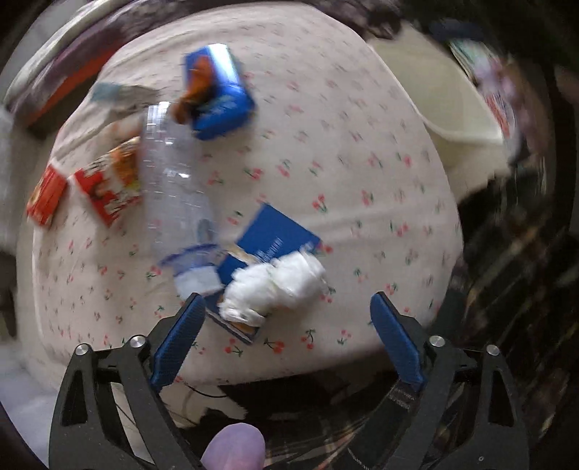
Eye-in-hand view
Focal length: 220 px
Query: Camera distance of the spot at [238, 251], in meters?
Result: 0.17 m
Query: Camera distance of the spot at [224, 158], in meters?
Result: 0.20 m
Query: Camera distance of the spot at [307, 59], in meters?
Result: 0.23 m
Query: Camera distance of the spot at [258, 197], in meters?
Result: 0.19 m
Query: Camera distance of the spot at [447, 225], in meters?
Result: 0.19 m
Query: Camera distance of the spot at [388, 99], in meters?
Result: 0.22 m
